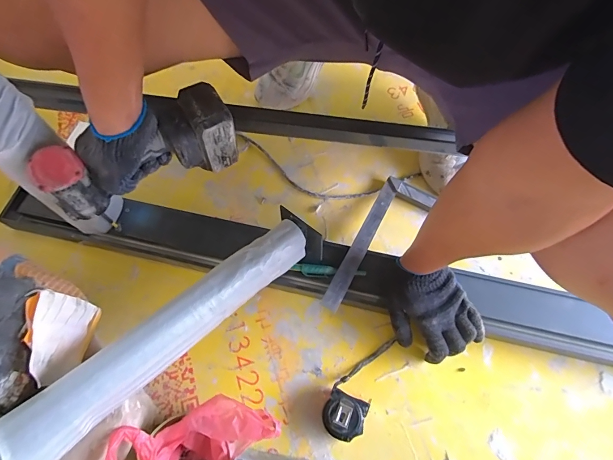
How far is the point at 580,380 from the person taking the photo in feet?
1.767

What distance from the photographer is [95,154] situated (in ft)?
1.360

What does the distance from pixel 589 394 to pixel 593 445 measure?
0.227 feet

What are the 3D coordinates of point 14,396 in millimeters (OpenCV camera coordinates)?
(-316, 180, 381)

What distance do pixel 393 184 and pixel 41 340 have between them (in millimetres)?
580

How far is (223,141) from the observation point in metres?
0.496

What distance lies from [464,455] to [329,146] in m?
0.571

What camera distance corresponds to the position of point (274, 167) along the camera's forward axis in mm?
703

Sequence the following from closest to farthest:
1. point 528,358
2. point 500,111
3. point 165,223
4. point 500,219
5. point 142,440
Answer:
point 500,219 < point 500,111 < point 142,440 < point 528,358 < point 165,223

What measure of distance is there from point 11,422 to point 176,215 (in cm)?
37.7

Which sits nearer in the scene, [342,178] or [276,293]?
[276,293]

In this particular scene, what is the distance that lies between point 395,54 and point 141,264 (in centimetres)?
53.5

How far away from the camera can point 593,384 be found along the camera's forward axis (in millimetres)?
533

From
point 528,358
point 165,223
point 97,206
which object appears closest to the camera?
point 97,206

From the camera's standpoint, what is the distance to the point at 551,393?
1.720ft

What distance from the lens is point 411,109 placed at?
762 millimetres

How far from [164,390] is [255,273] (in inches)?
9.72

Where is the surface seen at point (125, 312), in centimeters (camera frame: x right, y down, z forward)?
(-30.0, 13.6, 58.3)

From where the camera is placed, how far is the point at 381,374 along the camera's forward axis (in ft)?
1.797

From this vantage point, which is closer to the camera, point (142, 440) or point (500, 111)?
point (500, 111)

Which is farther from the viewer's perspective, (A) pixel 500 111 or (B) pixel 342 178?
(B) pixel 342 178

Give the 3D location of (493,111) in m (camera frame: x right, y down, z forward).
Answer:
(0.178, -0.112, 0.333)

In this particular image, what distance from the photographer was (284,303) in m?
0.591
